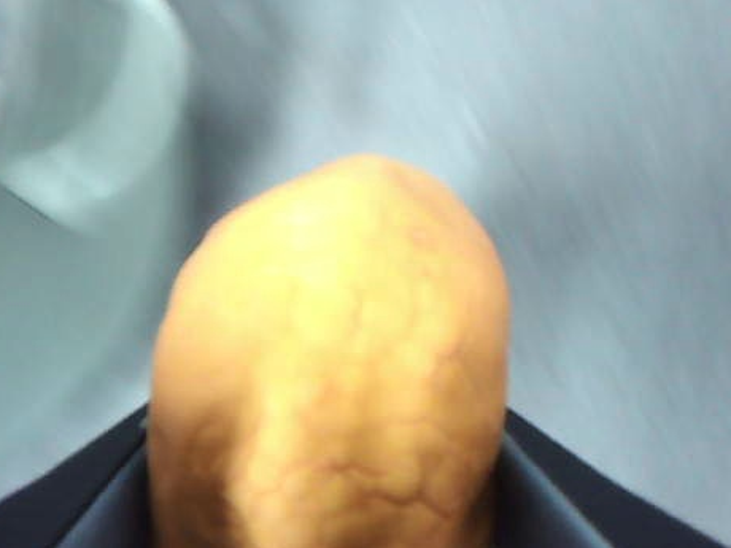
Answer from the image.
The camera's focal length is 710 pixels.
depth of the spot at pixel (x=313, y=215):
0.093 meters
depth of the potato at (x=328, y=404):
0.082 meters
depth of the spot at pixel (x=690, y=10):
0.298 meters
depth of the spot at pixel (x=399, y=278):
0.089 meters
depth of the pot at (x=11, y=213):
0.185 meters
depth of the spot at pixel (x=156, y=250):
0.267 meters
